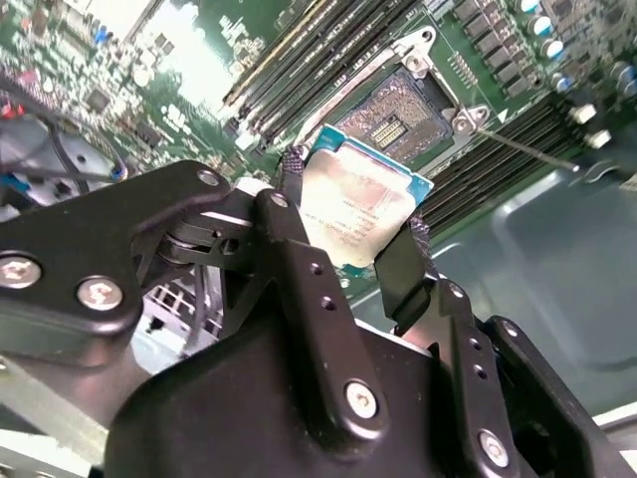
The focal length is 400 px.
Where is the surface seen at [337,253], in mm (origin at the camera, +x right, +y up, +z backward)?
(8, -7, -158)

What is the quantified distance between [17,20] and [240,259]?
210 mm

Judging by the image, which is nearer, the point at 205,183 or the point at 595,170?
the point at 205,183

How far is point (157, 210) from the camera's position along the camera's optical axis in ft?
0.275

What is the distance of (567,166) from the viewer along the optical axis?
0.240 meters

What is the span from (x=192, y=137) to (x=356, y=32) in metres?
0.115

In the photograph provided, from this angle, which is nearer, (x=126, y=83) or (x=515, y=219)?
(x=126, y=83)

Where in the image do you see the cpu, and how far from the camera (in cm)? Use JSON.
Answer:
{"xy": [363, 194], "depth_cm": 14.4}

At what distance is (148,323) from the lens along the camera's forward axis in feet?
0.729

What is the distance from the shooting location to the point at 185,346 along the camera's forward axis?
0.237m

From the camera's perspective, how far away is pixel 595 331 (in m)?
0.174

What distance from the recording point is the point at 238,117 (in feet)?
0.738

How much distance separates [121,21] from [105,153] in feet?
0.281

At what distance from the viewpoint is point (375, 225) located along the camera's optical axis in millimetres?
150

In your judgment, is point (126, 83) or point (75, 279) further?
point (126, 83)

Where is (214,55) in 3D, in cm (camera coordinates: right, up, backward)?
(-5.6, 10.0, -21.5)

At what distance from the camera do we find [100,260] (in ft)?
0.217

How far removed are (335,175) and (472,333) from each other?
2.75 inches
